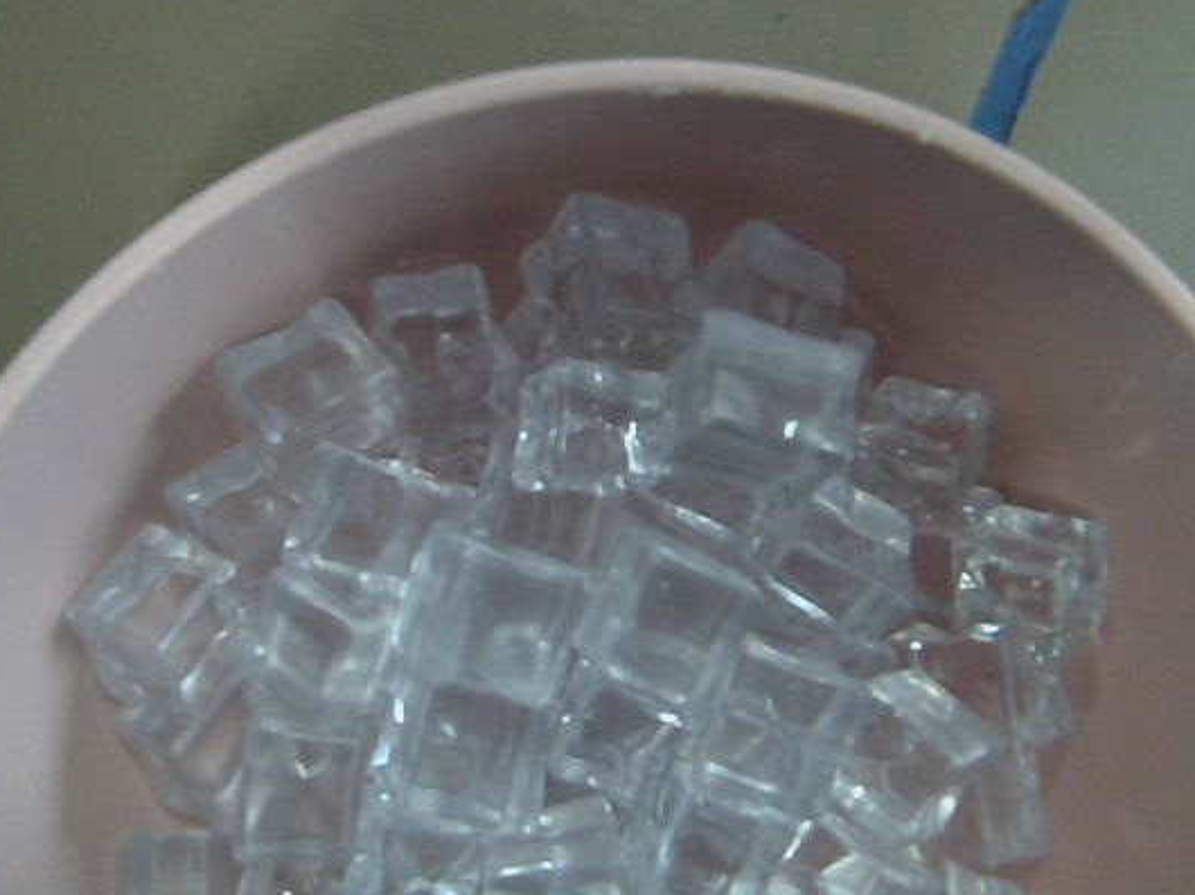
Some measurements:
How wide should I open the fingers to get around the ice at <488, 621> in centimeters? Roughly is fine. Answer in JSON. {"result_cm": 3}
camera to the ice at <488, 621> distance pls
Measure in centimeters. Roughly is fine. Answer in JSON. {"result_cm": 17}
